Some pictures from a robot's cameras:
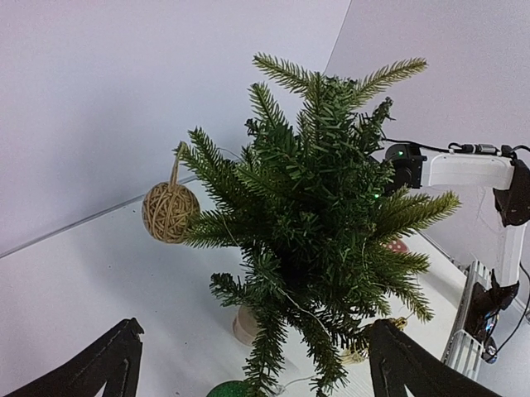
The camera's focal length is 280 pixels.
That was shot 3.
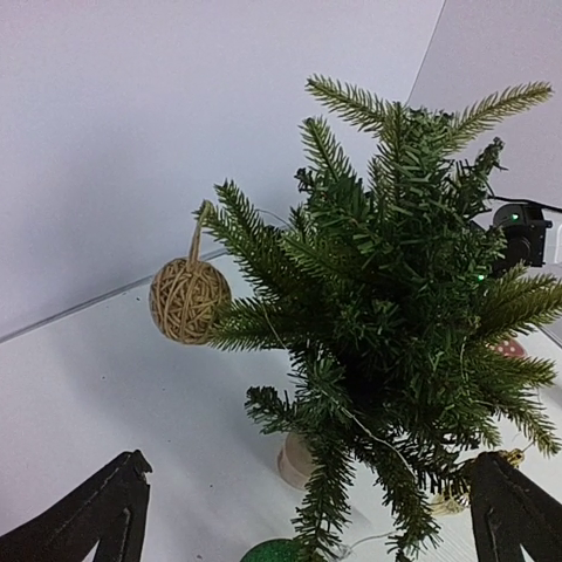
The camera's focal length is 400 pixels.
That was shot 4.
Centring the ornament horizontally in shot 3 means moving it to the right.
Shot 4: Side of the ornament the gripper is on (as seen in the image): right
